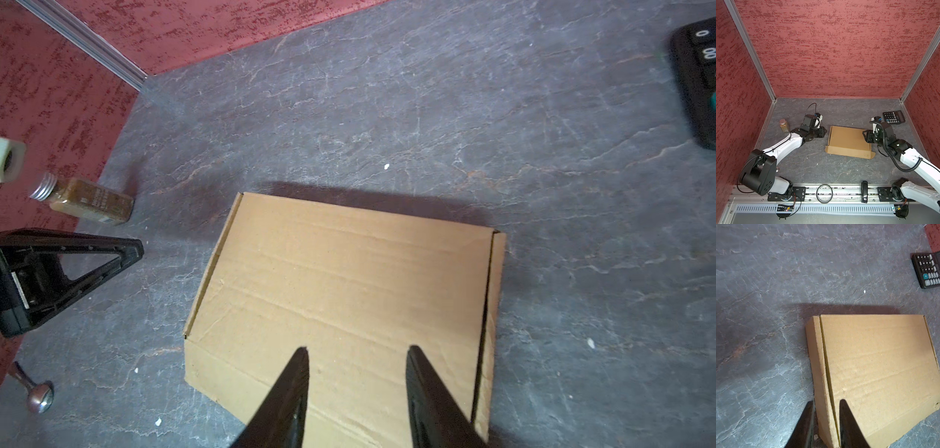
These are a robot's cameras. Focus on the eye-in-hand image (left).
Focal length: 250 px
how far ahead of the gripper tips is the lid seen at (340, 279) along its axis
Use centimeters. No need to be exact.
roughly 12 cm

